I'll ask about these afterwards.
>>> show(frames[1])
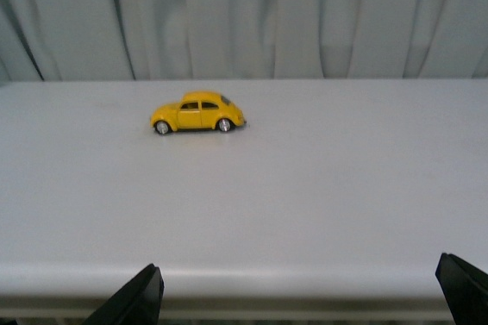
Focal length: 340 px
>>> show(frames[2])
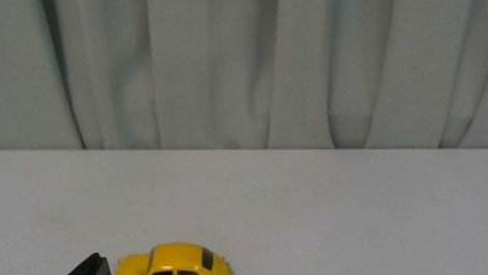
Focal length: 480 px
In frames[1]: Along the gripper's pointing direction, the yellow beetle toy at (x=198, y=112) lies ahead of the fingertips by 369 mm.
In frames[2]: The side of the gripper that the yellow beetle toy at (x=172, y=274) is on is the left.
